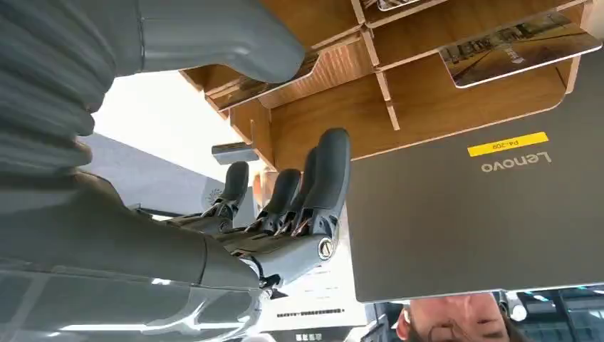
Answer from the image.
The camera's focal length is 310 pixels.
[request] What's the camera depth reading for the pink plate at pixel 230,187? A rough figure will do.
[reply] No pink plate in view.
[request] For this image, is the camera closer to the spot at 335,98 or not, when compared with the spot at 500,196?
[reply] Yes.
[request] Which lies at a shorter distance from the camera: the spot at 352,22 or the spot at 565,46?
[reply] The spot at 565,46.
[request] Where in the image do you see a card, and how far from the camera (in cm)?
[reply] 519,46, 14 centimetres
